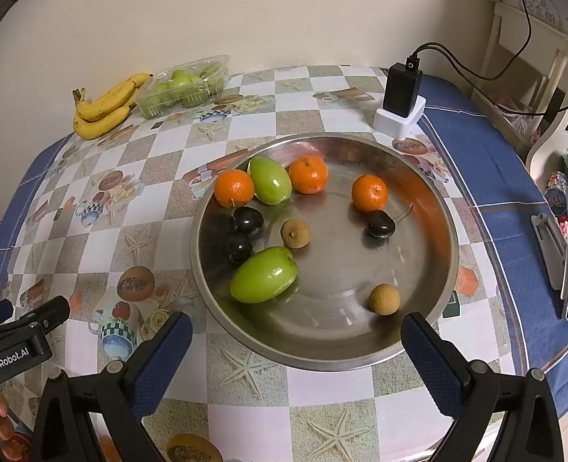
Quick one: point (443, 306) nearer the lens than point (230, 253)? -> yep
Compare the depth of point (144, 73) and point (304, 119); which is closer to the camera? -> point (304, 119)
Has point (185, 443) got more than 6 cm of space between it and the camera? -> yep
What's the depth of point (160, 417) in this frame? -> 15.0 cm
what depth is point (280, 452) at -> 13.3 cm
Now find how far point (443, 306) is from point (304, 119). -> 29.9 cm
